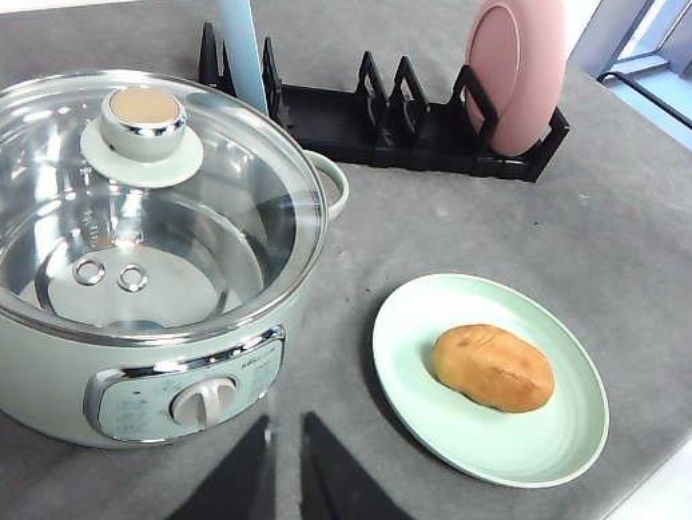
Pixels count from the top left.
Query: Would the orange-brown oval potato go between two walls 0.041 m apart?
Result: No
Query: the depth at the pink plate? Round it.
Result: Approximately 0.61 m
Query: how far away is the orange-brown oval potato at (493, 368) from the pink plate at (520, 52)
Round it.
Result: Approximately 0.34 m
Query: How far back from the lens is the orange-brown oval potato? Round it.
Result: Approximately 0.48 m
